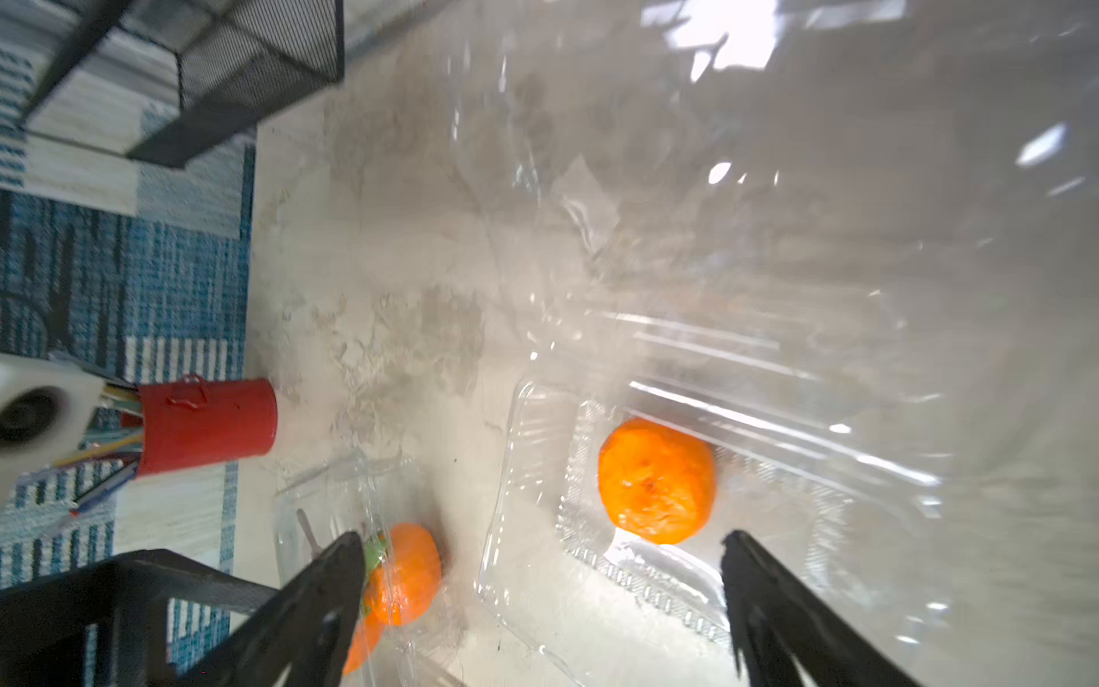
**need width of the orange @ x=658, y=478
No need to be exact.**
About 6 centimetres.

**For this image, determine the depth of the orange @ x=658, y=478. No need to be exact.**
I'd estimate 18 centimetres.

